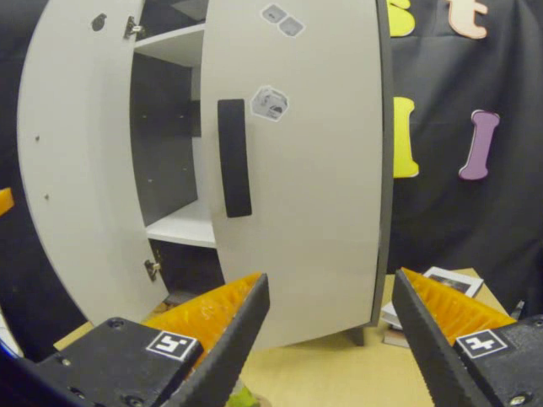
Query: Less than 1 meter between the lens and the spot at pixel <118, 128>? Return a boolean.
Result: true
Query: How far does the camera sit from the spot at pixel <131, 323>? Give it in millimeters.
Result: 85 millimeters
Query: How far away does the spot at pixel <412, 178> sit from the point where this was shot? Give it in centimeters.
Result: 86.7 centimeters
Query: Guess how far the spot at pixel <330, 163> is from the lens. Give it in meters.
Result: 0.376 meters
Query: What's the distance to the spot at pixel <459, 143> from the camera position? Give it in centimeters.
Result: 77.0 centimeters
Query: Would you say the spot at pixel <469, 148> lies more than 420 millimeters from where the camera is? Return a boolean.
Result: true
